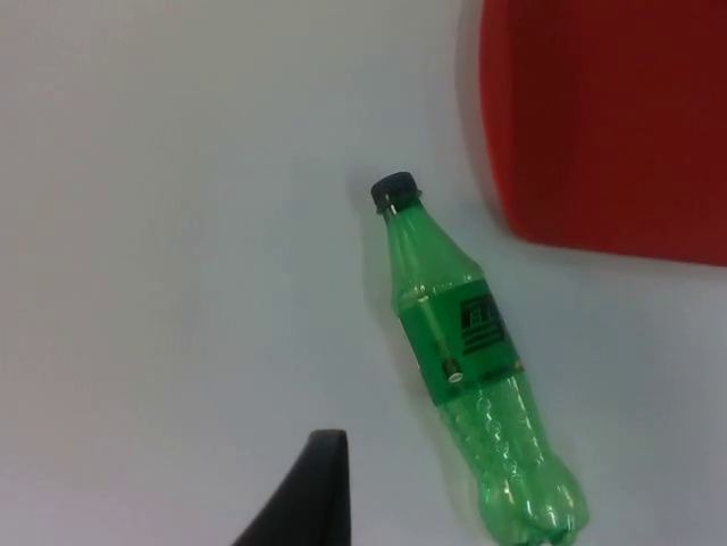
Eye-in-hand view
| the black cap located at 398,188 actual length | 2.9 centimeters |
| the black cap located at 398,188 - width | 1.8 centimeters |
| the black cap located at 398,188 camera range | 44.1 centimeters |
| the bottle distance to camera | 39.8 centimeters |
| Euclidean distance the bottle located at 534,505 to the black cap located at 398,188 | 20.5 centimeters |
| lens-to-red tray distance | 55.1 centimeters |
